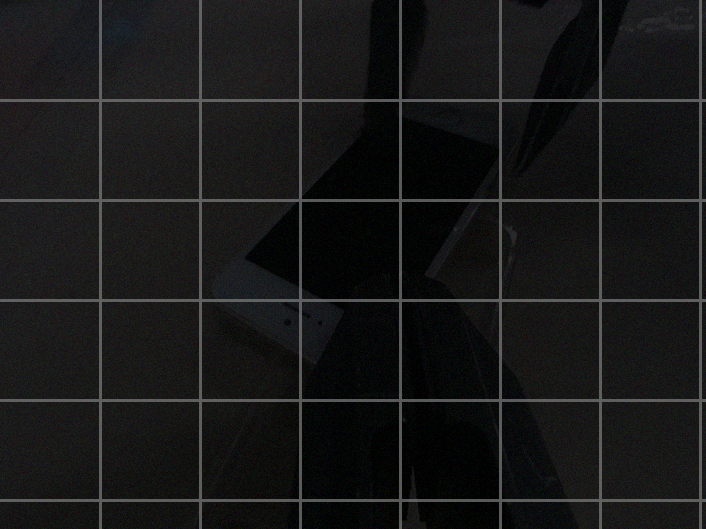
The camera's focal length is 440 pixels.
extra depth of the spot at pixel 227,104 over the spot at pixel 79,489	0.105 metres.
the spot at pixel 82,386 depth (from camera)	0.116 metres.
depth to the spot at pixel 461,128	0.162 metres.
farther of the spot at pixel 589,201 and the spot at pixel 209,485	The spot at pixel 589,201.
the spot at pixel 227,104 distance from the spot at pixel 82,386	0.141 metres.
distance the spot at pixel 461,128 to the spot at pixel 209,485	0.141 metres.
